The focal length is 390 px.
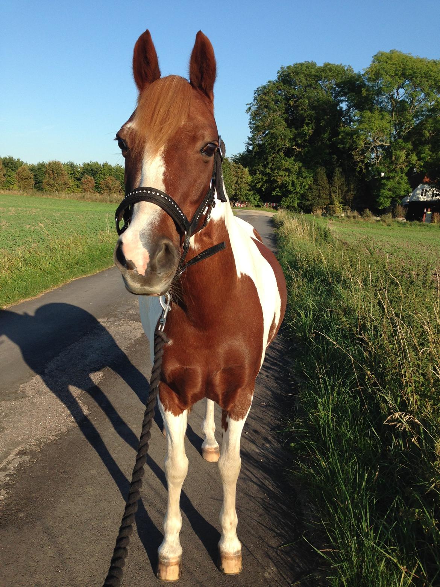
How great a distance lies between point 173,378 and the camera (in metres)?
2.26

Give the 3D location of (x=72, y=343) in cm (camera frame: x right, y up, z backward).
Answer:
(-220, -74, -579)

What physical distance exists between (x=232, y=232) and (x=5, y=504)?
8.22ft

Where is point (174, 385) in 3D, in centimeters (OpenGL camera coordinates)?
(-27, -54, -229)

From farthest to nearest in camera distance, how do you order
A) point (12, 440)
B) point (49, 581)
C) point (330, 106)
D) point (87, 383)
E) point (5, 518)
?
point (330, 106) > point (87, 383) > point (12, 440) > point (5, 518) > point (49, 581)

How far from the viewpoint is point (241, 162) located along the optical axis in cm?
5688

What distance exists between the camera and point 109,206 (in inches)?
2098

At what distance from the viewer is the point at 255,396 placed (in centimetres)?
453

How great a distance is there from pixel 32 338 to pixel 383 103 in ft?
168

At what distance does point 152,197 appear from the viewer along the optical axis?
5.13ft

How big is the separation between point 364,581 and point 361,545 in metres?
0.21

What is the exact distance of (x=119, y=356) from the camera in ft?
18.1

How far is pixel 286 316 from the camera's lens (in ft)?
23.3

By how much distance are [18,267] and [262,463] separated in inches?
316

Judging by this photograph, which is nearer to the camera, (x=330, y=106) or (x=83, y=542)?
(x=83, y=542)

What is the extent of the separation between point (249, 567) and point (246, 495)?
598 mm

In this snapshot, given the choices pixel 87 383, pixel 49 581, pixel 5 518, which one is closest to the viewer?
pixel 49 581

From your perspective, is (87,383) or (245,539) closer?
(245,539)

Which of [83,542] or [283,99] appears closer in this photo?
[83,542]

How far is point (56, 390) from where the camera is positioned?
4492 millimetres

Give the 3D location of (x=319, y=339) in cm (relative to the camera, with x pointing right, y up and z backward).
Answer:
(135, -62, -527)

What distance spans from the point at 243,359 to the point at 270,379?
2.88 meters

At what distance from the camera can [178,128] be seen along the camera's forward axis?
1.71m
